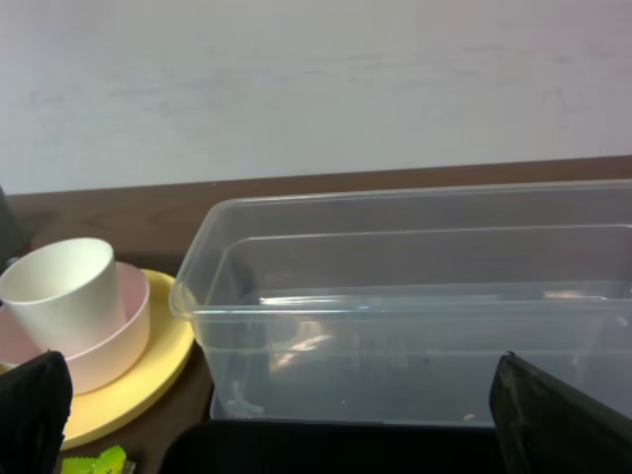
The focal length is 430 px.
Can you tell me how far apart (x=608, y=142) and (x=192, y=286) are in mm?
573

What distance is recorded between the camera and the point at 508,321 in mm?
222

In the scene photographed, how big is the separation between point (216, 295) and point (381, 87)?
1.226 ft

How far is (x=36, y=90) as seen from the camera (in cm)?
55.1

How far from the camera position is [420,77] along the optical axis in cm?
54.0

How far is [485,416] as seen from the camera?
26.5cm

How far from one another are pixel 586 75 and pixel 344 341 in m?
0.496

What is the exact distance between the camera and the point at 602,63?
53.0 centimetres

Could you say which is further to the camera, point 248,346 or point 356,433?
point 248,346

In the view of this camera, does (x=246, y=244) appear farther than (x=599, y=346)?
Yes

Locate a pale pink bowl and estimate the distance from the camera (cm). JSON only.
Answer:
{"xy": [128, 329], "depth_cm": 29.4}

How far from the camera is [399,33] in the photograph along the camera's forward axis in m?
0.514

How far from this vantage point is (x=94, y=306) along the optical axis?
0.274m

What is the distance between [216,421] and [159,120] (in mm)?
464

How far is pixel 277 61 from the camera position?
530 mm

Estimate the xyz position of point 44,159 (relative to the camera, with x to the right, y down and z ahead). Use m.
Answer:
(-0.411, -0.117, 0.606)

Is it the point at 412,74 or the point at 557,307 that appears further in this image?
the point at 412,74

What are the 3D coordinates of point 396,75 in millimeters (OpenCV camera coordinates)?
(99, -200, 539)
